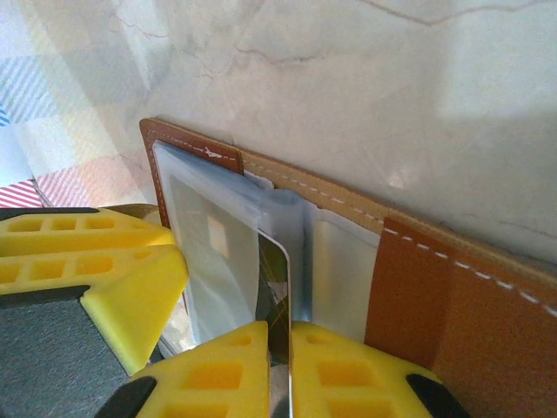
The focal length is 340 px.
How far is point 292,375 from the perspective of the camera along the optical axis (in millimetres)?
65

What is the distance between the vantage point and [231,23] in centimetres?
7.6

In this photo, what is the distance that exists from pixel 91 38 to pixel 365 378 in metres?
0.156

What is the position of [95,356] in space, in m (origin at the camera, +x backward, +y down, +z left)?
(-0.098, 0.042, 0.052)

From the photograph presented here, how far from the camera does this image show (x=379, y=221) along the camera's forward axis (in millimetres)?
65

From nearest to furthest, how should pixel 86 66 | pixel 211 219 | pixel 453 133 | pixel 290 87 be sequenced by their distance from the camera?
pixel 453 133
pixel 290 87
pixel 211 219
pixel 86 66

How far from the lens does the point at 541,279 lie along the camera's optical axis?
0.047 metres

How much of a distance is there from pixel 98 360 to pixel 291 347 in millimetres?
60

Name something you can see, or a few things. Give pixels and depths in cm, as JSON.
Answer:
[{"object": "dark credit card", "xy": [276, 287], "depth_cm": 8.2}]

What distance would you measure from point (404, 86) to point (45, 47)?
215 mm

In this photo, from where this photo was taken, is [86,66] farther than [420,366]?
Yes

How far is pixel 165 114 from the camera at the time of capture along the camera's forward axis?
0.117 meters

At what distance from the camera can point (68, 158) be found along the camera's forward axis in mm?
266

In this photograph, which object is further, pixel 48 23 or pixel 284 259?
pixel 48 23

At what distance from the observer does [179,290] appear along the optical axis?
12.3 centimetres

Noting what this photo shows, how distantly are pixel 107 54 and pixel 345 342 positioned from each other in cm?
13.4

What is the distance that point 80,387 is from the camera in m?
0.099

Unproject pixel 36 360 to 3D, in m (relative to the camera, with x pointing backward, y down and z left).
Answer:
(-0.090, 0.040, 0.063)
